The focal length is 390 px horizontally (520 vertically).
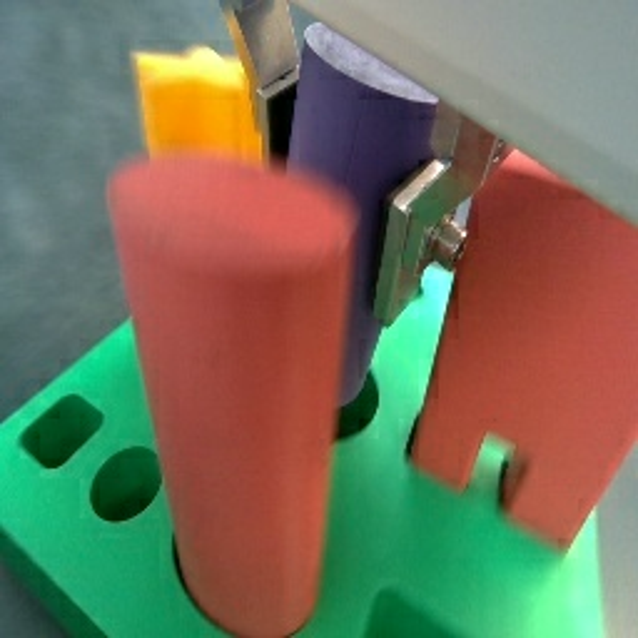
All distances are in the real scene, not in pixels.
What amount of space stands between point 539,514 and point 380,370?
8.4cm

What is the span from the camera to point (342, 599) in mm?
130

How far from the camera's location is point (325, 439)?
0.316 ft

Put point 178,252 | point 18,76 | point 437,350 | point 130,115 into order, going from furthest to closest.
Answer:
point 130,115 > point 18,76 > point 437,350 > point 178,252

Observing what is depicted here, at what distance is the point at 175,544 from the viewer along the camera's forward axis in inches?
5.47

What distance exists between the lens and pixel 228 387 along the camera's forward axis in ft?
0.25

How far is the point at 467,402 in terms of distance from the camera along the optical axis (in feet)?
0.47

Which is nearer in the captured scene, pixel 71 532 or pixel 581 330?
pixel 581 330

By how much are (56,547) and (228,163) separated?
0.390 feet

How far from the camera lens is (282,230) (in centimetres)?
7.3

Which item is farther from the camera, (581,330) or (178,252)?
(581,330)

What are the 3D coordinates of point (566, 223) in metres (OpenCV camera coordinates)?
(0.070, -0.020, 0.105)

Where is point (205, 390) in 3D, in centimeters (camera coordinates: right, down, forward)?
(-2.1, 1.0, 7.8)

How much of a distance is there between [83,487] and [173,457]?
0.08m

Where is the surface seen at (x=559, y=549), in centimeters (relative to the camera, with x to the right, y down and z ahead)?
(9.4, 6.5, 14.7)

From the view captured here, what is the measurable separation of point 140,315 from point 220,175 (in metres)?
0.03

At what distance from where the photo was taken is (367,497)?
15.5 cm

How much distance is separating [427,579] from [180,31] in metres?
0.41

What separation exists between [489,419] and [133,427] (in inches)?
5.69

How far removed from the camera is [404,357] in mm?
211

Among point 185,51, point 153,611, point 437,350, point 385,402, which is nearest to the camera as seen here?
point 153,611

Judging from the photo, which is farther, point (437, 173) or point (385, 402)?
point (385, 402)

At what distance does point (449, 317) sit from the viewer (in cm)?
13.4
